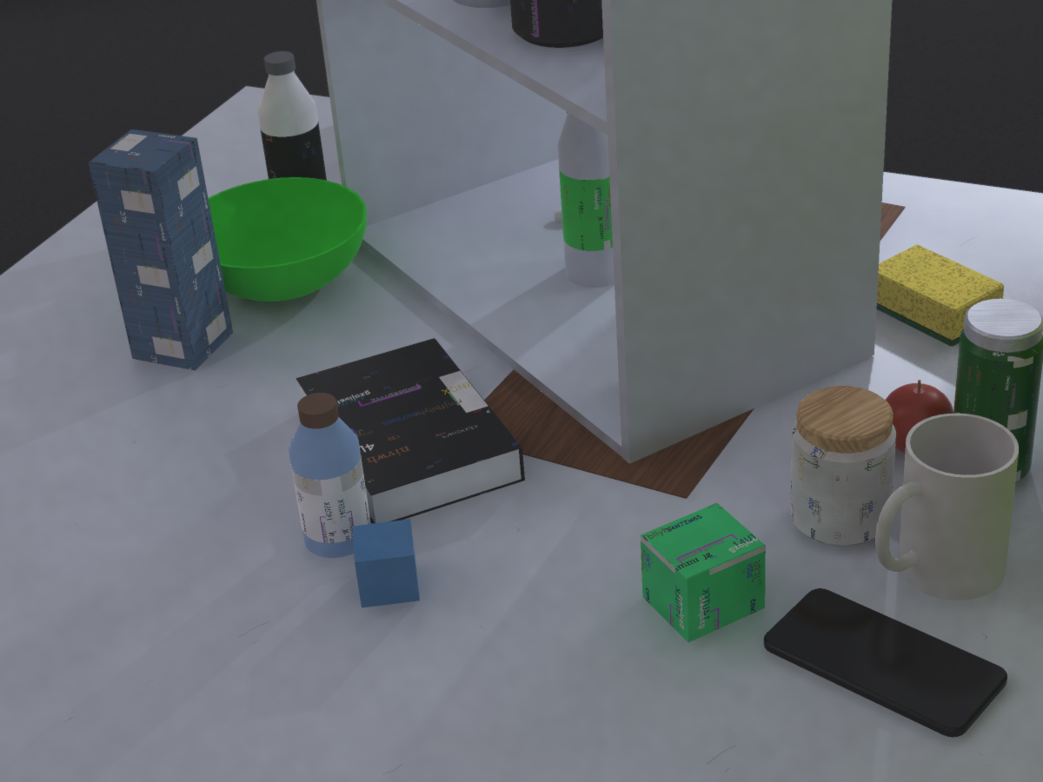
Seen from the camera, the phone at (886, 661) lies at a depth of 1.26 metres.
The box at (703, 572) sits 1.28 metres from the camera.
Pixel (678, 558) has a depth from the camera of 1.29 metres.
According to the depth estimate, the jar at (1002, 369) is 1.37 metres from the camera.
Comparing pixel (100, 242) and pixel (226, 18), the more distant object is pixel (226, 18).
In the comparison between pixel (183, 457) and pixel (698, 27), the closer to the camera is pixel (698, 27).
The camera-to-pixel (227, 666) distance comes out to 1.32 metres.
